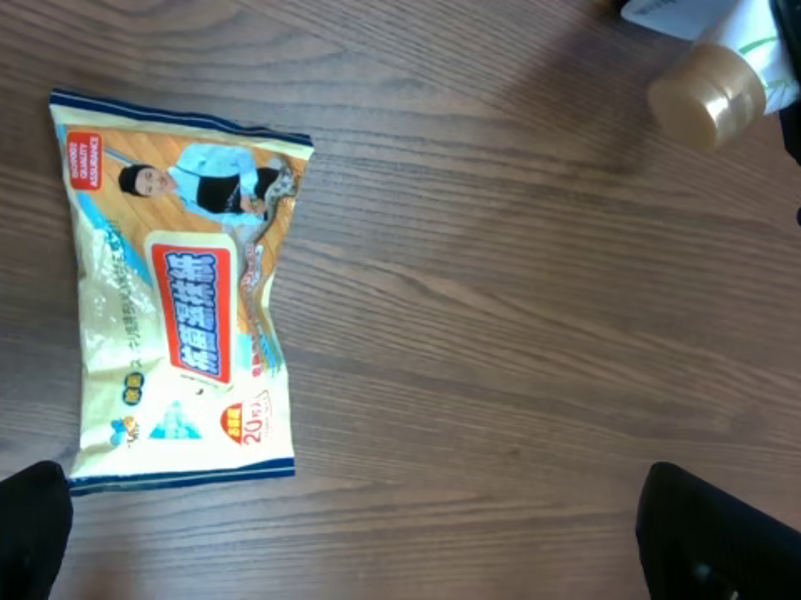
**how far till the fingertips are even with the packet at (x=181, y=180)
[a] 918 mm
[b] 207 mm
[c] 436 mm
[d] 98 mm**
b

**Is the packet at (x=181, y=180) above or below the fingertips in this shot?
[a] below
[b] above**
b

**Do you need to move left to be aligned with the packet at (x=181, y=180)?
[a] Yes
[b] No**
a

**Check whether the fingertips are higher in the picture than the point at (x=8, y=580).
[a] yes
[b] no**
a

